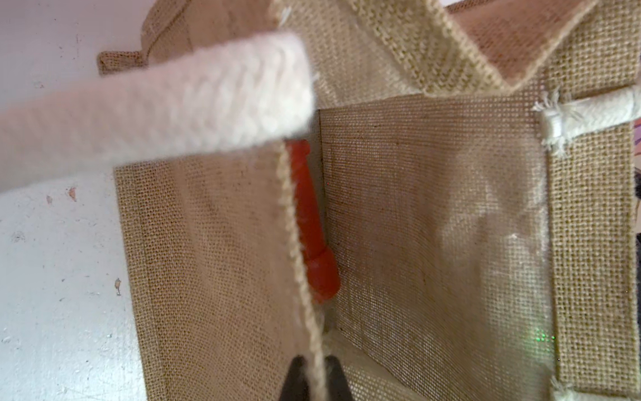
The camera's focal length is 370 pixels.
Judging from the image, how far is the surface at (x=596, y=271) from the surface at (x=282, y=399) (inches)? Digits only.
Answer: 5.0
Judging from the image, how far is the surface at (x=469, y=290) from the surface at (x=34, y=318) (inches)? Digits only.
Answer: 9.6
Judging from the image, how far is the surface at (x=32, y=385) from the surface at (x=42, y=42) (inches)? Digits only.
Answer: 7.5
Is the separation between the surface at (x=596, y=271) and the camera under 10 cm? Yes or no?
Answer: No
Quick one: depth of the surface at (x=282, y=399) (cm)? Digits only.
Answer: 8.2
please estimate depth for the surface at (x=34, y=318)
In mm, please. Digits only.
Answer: 223
